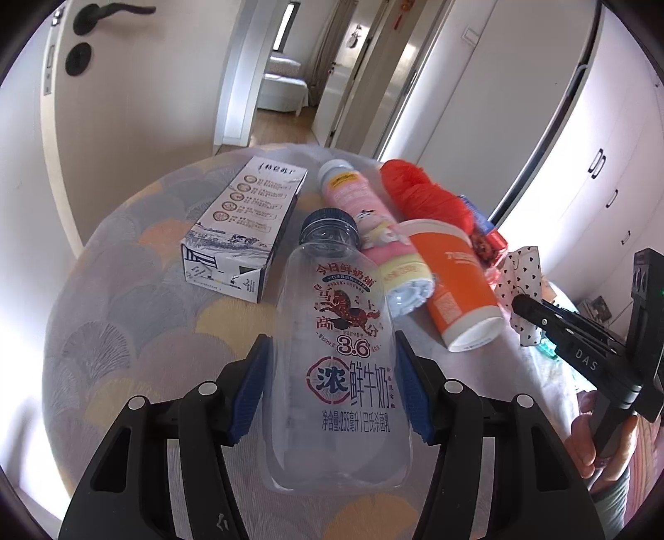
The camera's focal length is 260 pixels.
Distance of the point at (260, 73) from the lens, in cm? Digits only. 157.2
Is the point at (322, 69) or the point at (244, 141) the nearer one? point at (244, 141)
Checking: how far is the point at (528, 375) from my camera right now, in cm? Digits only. 19.6
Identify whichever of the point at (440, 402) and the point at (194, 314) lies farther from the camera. point at (194, 314)
